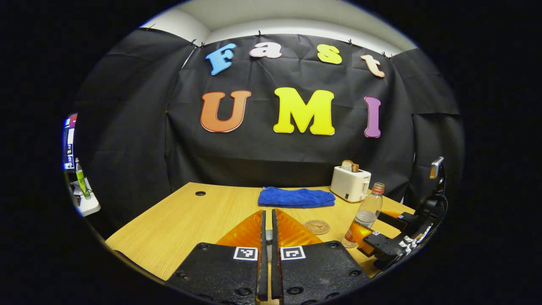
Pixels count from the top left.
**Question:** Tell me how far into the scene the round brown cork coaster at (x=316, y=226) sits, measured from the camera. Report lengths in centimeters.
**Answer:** roughly 36 cm

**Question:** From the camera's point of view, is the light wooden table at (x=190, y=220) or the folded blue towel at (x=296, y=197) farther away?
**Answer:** the folded blue towel

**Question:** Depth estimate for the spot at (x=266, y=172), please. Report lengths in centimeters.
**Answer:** roughly 70 cm

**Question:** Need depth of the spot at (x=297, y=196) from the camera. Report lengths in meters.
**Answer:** roughly 0.56 m

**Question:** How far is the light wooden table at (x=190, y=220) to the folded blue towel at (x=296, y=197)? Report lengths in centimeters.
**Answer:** roughly 43 cm

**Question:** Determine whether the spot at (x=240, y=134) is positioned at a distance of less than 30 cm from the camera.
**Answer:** no

